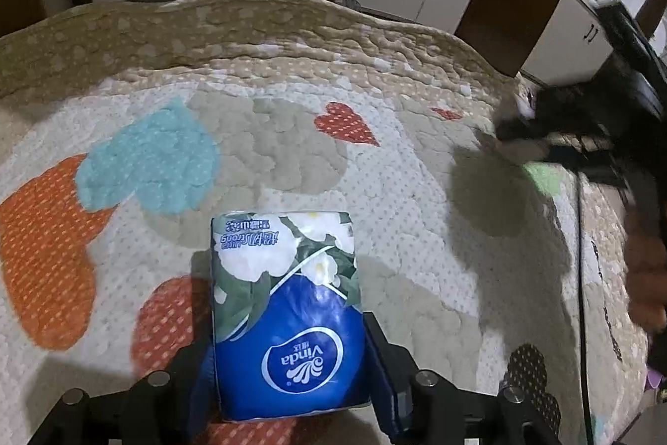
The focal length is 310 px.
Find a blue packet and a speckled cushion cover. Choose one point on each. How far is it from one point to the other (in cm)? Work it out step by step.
Blue packet: pixel (288, 330), depth ≈ 9.5 cm
Speckled cushion cover: pixel (48, 281), depth ≈ 11.9 cm
Gap across the image ≈ 12.4 cm
Depth gap = 11.9 − 9.5 = 2.4 cm
Straight-line distance = √(gap across the image² + depth gap²) = √(12.4² + 2.4²) = 12.6 cm
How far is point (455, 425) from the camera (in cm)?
5.5
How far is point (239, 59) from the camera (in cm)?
20.4
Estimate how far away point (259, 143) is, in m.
0.17
